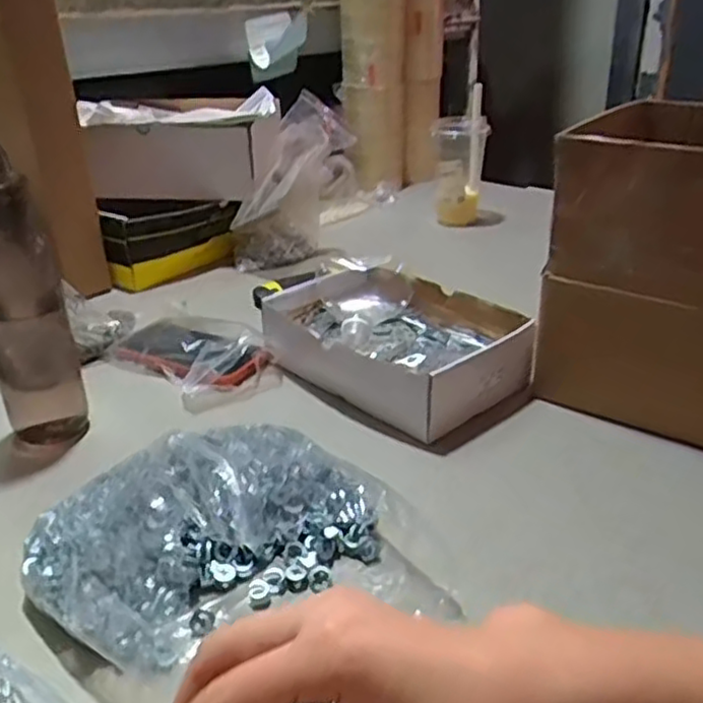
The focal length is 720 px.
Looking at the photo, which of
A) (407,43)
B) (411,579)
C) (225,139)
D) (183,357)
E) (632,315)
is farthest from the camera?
(407,43)

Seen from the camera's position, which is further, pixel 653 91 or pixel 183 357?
pixel 653 91

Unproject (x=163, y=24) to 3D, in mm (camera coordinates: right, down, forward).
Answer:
(-272, -472, 1035)

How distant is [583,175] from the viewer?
23.15 inches

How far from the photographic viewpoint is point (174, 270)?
97.7 centimetres

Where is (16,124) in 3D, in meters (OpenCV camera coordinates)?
(-0.384, -0.260, 0.821)

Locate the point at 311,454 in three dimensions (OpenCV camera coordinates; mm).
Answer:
(-30, 77, 536)

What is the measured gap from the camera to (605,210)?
1.944 ft

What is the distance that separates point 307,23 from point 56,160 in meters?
0.578

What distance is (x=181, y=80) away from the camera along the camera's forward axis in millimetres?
1112

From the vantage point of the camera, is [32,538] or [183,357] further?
[183,357]

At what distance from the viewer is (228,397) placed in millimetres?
689

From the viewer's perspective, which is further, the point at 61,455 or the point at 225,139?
the point at 225,139

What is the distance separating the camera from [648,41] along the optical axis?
7.549 ft

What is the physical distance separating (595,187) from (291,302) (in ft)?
1.090

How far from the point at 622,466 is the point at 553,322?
5.85 inches

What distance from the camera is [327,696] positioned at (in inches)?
10.25

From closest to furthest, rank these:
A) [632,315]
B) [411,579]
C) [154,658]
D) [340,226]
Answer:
[154,658]
[411,579]
[632,315]
[340,226]

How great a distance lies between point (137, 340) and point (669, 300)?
20.11 inches

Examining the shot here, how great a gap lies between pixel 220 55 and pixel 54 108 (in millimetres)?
392

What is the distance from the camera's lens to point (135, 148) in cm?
95.6

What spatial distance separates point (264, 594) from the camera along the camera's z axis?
1.515ft

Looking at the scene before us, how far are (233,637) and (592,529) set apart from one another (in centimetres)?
32.7
